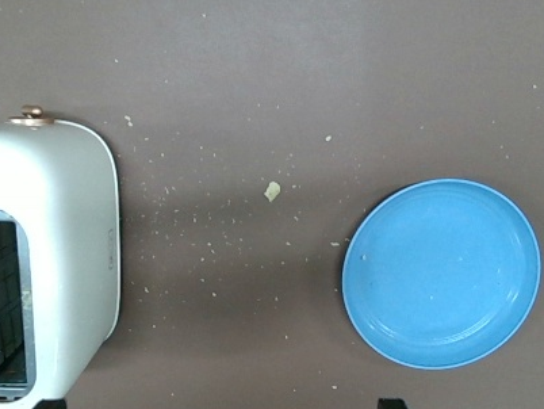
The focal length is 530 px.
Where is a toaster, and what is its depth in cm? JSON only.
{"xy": [26, 186], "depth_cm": 36.2}
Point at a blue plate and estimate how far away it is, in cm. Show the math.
Location: (444, 260)
Edges: (370, 345), (512, 203)
Span in the image = sqrt((512 - 370)^2 + (345 - 203)^2) = 201 px
True span ≈ 19.8 cm
Distance from the camera = focal length * true span / span in the image = 530 * 19.8 / 201 = 52.2 cm
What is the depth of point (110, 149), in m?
0.515
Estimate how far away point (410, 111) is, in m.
0.510
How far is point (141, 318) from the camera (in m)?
0.552
